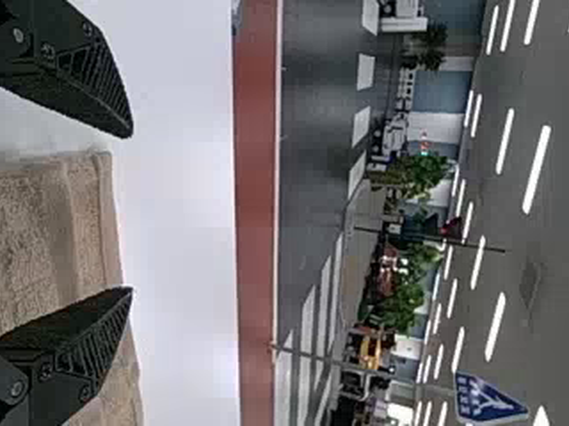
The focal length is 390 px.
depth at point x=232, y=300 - 0.46 m
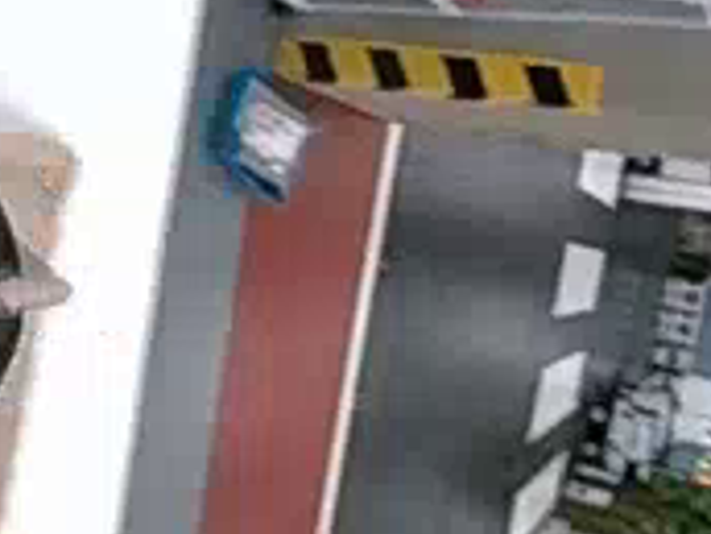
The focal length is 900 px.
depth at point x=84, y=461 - 0.54 m
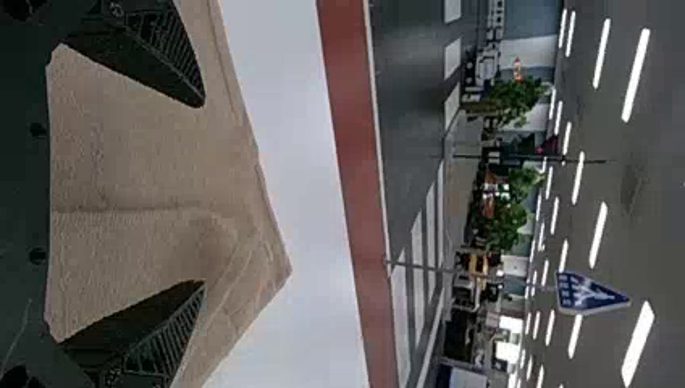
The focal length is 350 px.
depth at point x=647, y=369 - 3.85 m
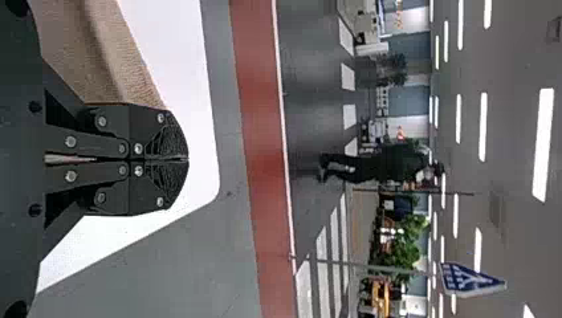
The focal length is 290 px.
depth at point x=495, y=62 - 4.73 m
